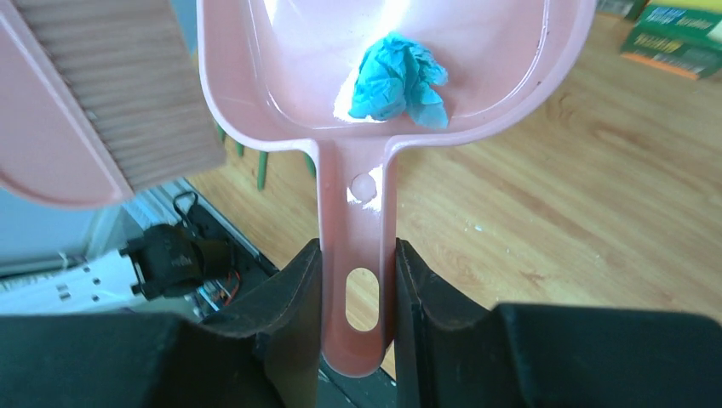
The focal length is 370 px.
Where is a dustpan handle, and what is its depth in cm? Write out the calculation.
Pixel: (354, 163)
Edge pixels: (354, 140), (362, 375)
Size in the image = √((362 − 354)² + (375 − 140)²) = 235 px
Real size ≈ 7.9 cm
Distance = focal length × real size / size in the image = 370 × 7.9 / 235 = 12.4 cm
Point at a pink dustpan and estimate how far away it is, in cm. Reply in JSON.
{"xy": [282, 48], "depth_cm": 14.8}
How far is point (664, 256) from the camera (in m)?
0.33
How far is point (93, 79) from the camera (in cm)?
17.9
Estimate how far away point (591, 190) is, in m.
0.36
